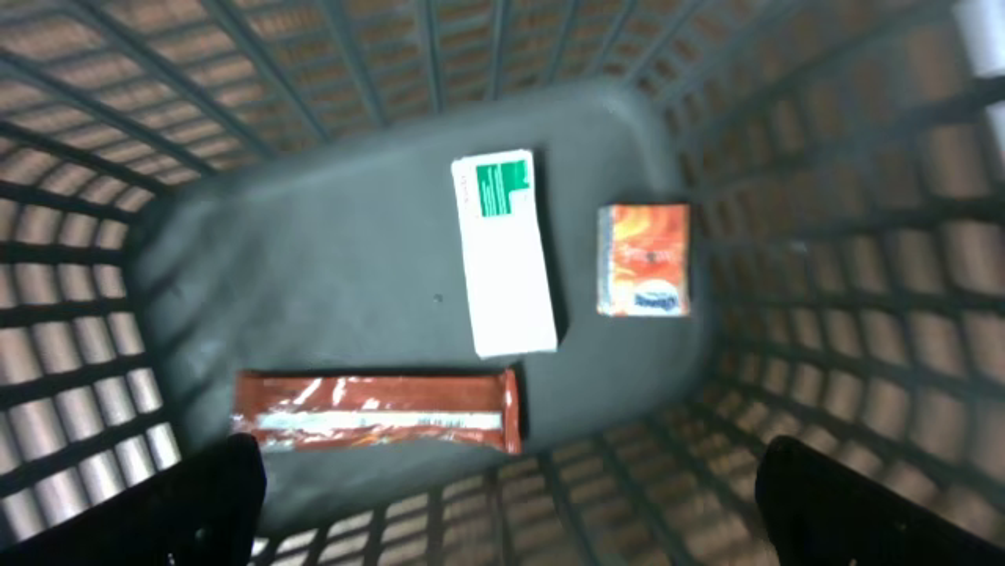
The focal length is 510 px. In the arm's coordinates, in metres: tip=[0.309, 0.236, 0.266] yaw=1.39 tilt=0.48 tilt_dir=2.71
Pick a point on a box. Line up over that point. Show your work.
Box: pixel (493, 178)
Where the gripper would land: (456, 336)
Error right in the picture: about 0.021 m
Error up in the picture: about 0.100 m
Picture right, in the arm's axes = (cos(yaw), sin(yaw)) = (cos(1.39), sin(1.39)) = (0.180, 0.984)
Picture up, in the arm's axes = (-sin(yaw), cos(yaw)) = (-0.984, 0.180)
Move = error right * picture right + error up * picture up = 0.021 * (0.180, 0.984) + 0.100 * (-0.984, 0.180) = (-0.095, 0.039) m
New position = tip + move = (0.309, 0.236) + (-0.095, 0.039) = (0.214, 0.275) m
Distance to move = sqrt((-0.095)^2 + 0.039^2) = 0.103 m
Lined up already (within 0.02 m)? 0.103 >= 0.02, so no
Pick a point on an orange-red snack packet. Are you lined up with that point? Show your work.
Orange-red snack packet: pixel (644, 228)
Where the gripper would land: (456, 336)
Error right in the picture: about 0.116 m
Error up in the picture: about 0.071 m
Picture right, in the arm's axes = (cos(yaw), sin(yaw)) = (cos(1.39), sin(1.39)) = (0.180, 0.984)
Picture up, in the arm's axes = (-sin(yaw), cos(yaw)) = (-0.984, 0.180)
Move = error right * picture right + error up * picture up = 0.116 * (0.180, 0.984) + 0.071 * (-0.984, 0.180) = (-0.049, 0.127) m
New position = tip + move = (0.309, 0.236) + (-0.049, 0.127) = (0.260, 0.363) m
Distance to move = sqrt((-0.049)^2 + 0.127^2) = 0.136 m
Lined up (within 0.02 m)? 0.136 >= 0.02, so no
